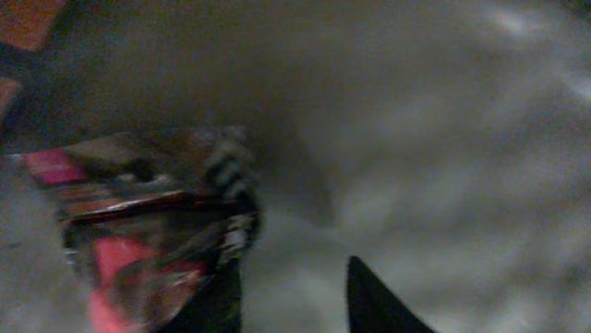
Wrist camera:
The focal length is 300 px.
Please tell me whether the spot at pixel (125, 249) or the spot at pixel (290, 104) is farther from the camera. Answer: The spot at pixel (290, 104) is further.
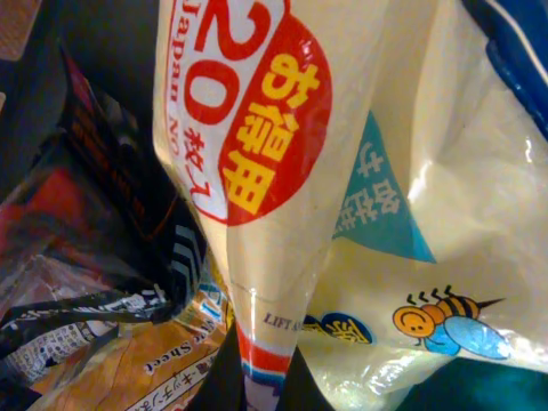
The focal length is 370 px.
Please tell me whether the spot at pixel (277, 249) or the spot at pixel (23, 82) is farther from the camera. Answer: The spot at pixel (23, 82) is further.
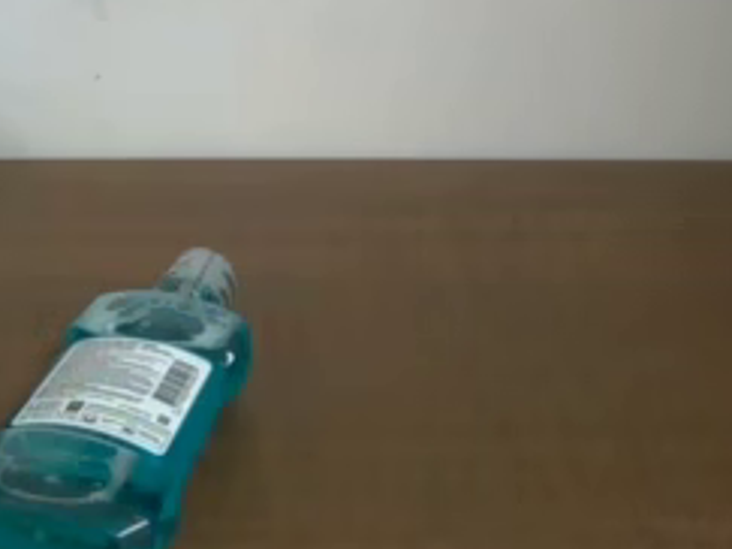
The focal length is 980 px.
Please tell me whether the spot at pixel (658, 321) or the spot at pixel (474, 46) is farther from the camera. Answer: The spot at pixel (474, 46) is further.
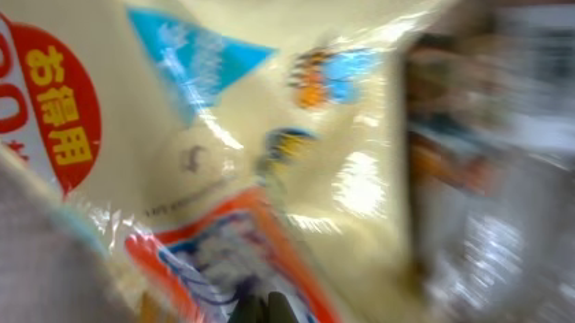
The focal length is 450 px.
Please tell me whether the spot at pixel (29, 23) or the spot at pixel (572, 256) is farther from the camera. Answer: The spot at pixel (572, 256) is further.
